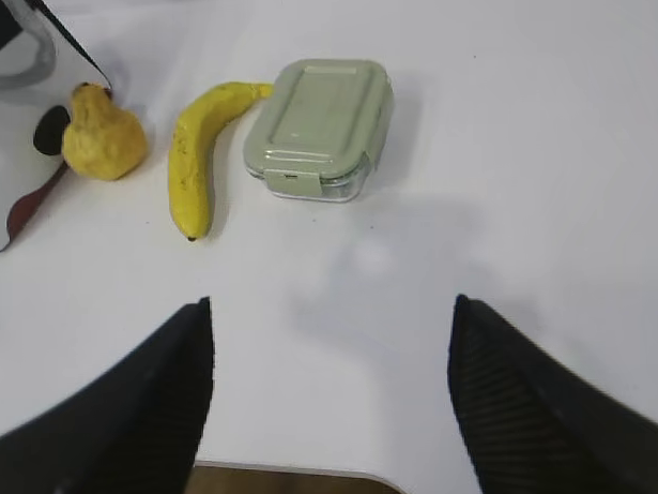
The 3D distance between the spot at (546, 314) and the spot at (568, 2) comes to 37 centimeters.
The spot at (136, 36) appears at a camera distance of 66 centimeters.
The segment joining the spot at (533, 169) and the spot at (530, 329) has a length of 14 centimeters.
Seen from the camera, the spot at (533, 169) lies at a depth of 43 centimeters.
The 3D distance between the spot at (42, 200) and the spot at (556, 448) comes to 54 centimeters.
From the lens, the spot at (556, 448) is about 7 centimeters away.
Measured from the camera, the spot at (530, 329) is 36 centimeters away.
